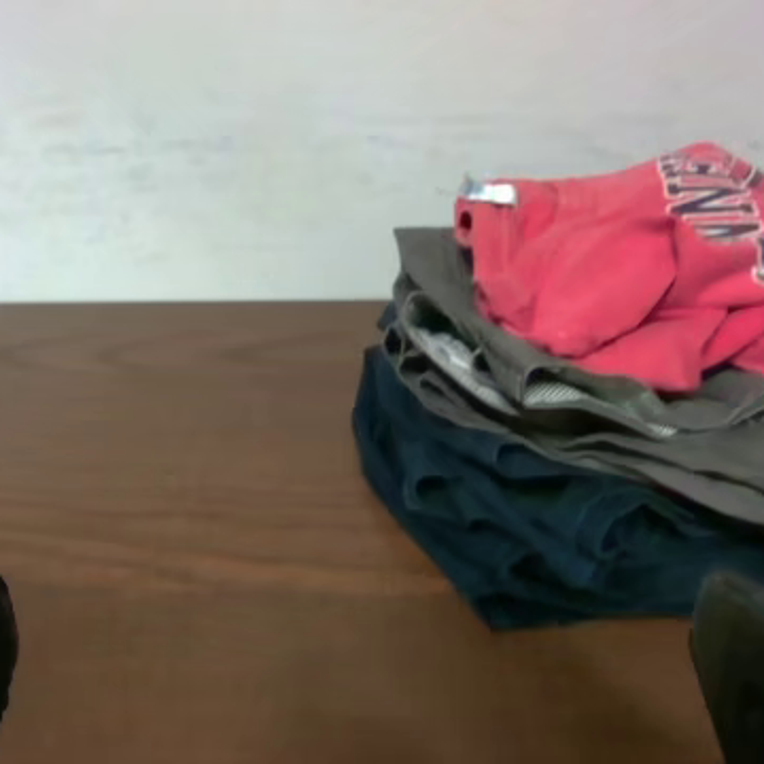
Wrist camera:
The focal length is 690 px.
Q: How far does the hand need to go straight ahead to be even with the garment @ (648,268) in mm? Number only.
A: 233
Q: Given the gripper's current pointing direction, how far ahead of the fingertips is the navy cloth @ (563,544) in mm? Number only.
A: 171
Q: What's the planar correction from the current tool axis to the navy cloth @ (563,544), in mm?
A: right 93, down 119
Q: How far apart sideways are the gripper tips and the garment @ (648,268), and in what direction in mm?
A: right 135
